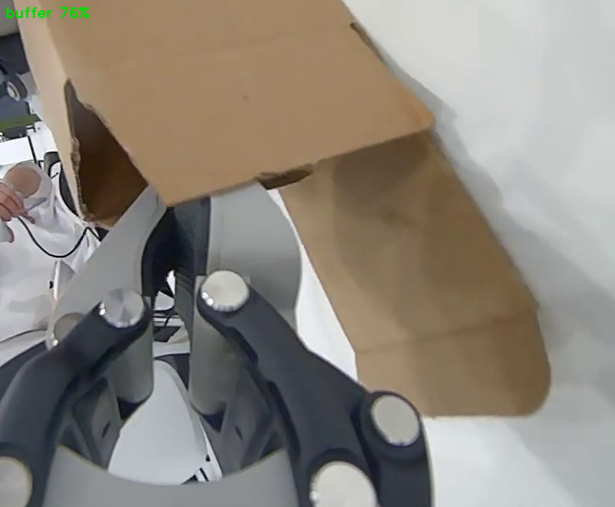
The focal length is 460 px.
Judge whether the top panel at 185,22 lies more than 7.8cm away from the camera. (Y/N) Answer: Y.
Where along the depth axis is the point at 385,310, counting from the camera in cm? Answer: 15.4cm.
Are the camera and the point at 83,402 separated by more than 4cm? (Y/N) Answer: Y.
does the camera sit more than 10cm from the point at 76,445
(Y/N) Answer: N.
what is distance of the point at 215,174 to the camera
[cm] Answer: 9.6cm.
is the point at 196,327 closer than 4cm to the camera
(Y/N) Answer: N.
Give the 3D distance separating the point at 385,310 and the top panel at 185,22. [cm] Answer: 10.5cm.
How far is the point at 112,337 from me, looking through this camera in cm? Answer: 7.5cm.
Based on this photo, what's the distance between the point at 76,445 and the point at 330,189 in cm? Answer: 11.0cm.
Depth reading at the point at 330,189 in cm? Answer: 15.6cm.
